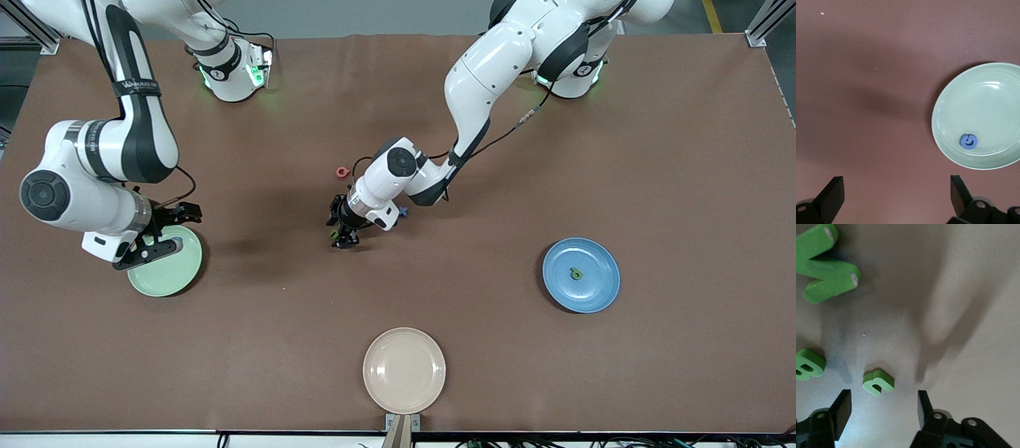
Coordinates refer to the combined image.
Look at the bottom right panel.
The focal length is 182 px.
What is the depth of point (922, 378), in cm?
15.8
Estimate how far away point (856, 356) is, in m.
0.138
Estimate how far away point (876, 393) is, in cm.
16.2
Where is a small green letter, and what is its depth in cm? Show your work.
Position in the image: (877, 382)
Opposite edges: (863, 387), (892, 377)
Apparent size = sqrt((892 - 863)^2 + (387 - 377)^2) = 31 px
Actual size ≈ 2.6 cm
Depth = focal length * actual size / apparent size = 182 * 2.6 / 31 = 15.3 cm
